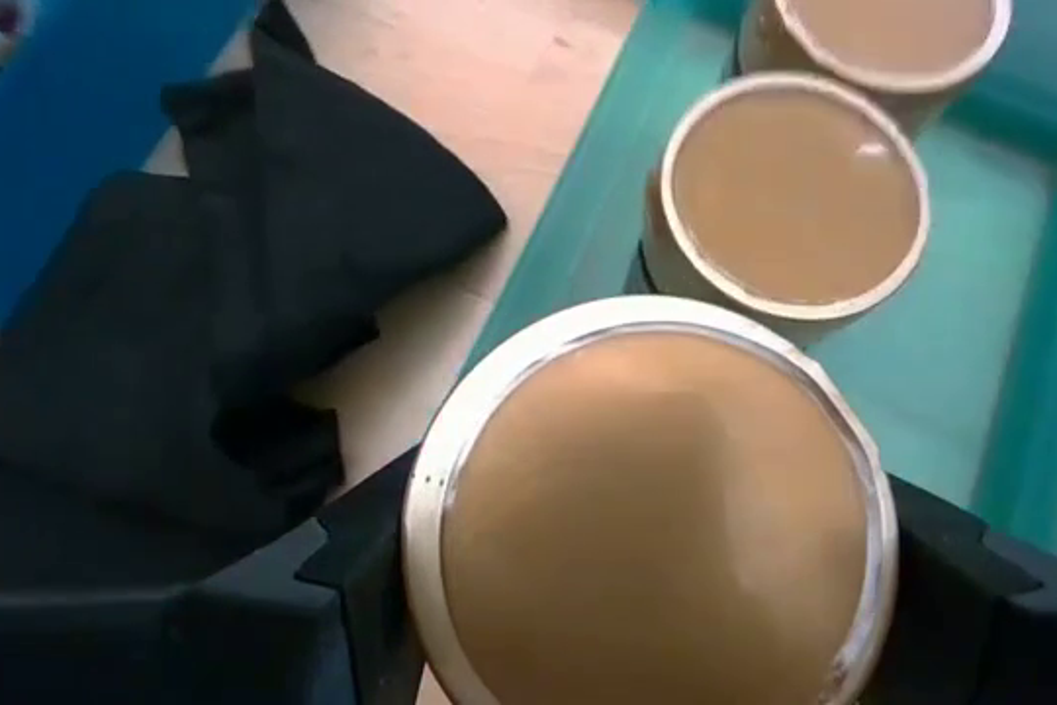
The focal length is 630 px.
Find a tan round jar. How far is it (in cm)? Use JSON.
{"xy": [650, 519], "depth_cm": 6.9}
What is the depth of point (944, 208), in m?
0.26
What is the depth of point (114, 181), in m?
0.20
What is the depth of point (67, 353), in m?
0.18
